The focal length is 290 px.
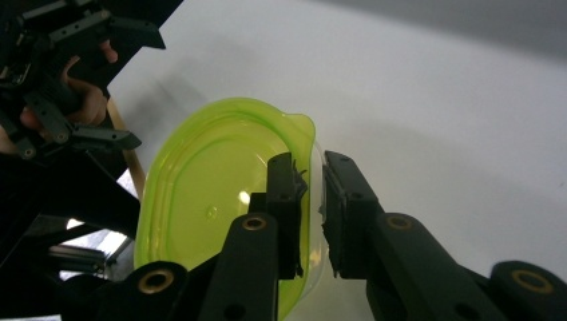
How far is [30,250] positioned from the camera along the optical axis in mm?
1076

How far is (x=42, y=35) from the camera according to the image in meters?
0.219

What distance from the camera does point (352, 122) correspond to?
0.183 m

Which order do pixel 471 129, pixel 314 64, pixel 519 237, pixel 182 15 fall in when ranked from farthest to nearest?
pixel 182 15, pixel 314 64, pixel 471 129, pixel 519 237

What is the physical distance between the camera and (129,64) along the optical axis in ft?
1.379

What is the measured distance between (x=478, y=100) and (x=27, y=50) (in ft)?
0.981

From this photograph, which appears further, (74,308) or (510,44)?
(74,308)

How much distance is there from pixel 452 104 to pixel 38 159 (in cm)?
27.0

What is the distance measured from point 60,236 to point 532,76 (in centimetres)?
145.3

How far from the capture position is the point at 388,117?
171mm

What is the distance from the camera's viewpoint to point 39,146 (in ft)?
0.679

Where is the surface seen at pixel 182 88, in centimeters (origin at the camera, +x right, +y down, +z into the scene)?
(-10.7, -7.6, 30.9)

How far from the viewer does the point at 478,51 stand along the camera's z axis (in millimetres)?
159

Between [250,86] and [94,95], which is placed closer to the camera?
[250,86]

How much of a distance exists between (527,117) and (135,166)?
321 millimetres

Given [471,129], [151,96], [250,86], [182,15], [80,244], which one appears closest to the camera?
[471,129]

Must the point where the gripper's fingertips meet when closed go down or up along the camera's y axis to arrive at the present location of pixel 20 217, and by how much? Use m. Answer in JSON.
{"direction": "down", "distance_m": 0.066}

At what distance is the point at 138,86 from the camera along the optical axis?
1.215 feet

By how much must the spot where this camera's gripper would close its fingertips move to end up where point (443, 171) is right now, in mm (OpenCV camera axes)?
(71, -1, 31)

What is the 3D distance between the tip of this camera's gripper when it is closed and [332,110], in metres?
0.095

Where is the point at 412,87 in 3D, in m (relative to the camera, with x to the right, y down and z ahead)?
(0.076, -0.043, 0.171)

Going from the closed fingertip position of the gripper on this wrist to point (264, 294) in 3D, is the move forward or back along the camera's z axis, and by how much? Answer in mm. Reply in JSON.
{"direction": "back", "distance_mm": 63}

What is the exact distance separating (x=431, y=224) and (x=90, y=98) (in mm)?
314

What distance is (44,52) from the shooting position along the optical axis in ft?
0.718

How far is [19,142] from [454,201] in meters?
0.276

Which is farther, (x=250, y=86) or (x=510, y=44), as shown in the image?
(x=250, y=86)

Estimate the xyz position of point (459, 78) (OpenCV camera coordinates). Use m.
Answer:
(0.097, -0.045, 0.158)
